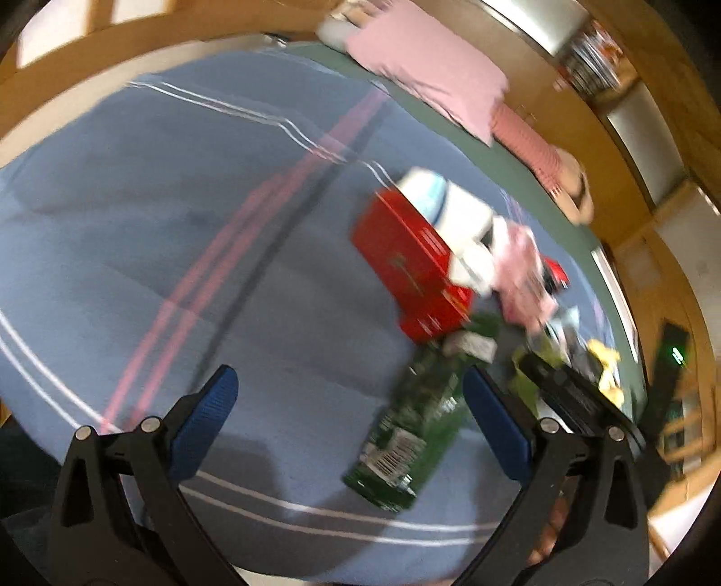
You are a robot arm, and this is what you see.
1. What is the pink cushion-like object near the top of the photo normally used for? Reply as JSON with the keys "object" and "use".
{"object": "pink cushion", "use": "resting or leaning on for comfort"}
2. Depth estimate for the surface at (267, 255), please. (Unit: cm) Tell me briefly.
18.3 centimetres, roughly.
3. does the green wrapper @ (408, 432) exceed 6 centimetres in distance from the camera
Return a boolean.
True
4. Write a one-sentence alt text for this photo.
A black gripper with blue pads reaches over a table covered in a striped blue cloth, with a cluster of packets and other small items on it.
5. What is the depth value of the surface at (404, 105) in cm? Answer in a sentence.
That's 50.1 centimetres.
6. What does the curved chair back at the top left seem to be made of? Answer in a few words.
Light brown wood
